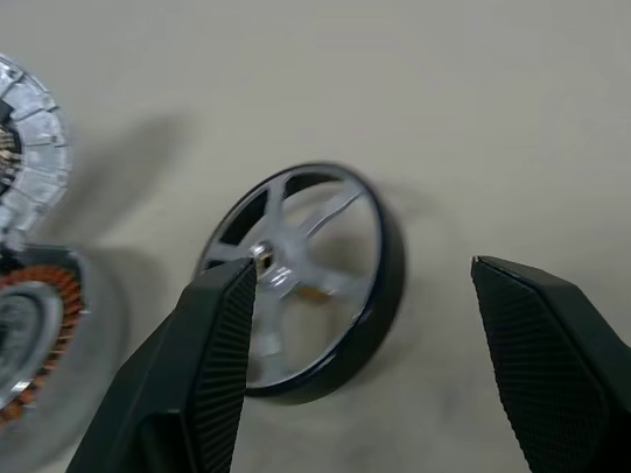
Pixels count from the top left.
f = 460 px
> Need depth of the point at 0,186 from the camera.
7.7 inches
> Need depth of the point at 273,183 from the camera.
6.4 inches
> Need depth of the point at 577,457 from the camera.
2.6 inches
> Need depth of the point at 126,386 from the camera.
2.4 inches
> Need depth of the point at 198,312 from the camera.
2.9 inches
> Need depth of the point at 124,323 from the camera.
7.7 inches
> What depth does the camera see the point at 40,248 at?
7.5 inches
